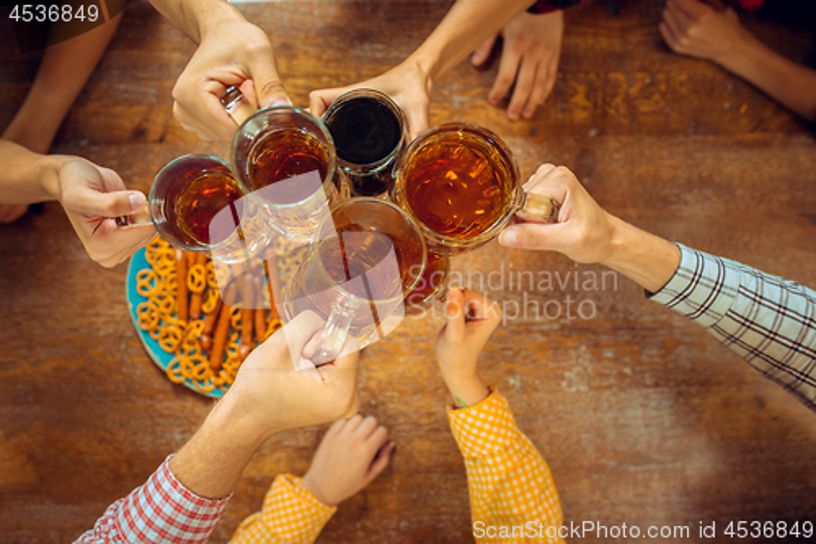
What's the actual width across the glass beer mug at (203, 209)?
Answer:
about 11.3 centimeters
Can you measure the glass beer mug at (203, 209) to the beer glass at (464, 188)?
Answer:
about 23.3 centimeters
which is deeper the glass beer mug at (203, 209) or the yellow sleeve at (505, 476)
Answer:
the yellow sleeve
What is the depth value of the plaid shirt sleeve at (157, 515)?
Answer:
about 50.1 centimeters
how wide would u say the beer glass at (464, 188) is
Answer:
about 14.2 centimeters
